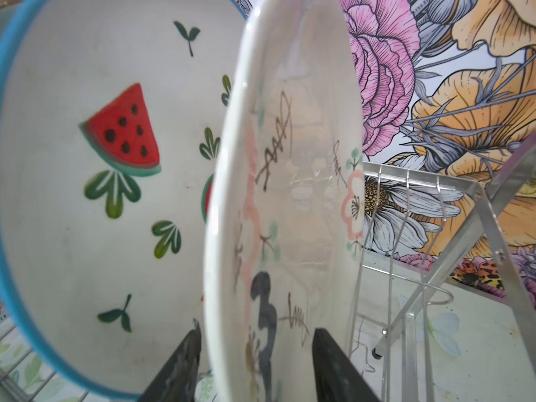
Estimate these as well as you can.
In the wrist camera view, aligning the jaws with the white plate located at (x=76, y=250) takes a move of 6 centimetres to the left and 4 centimetres up.
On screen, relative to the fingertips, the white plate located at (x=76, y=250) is higher.
